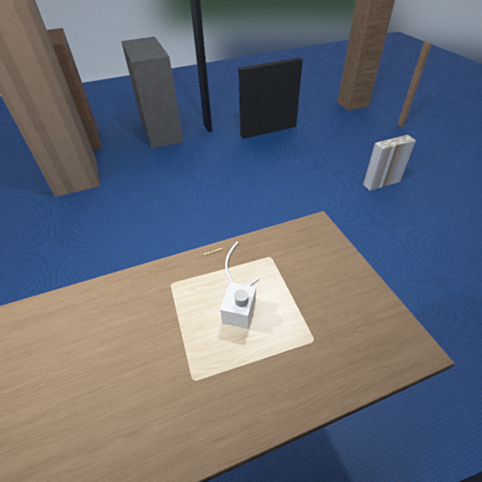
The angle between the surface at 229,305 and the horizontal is 1 degree.
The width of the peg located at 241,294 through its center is 3.5 cm.
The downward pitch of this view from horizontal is 46 degrees.
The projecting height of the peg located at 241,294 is 2.7 cm.
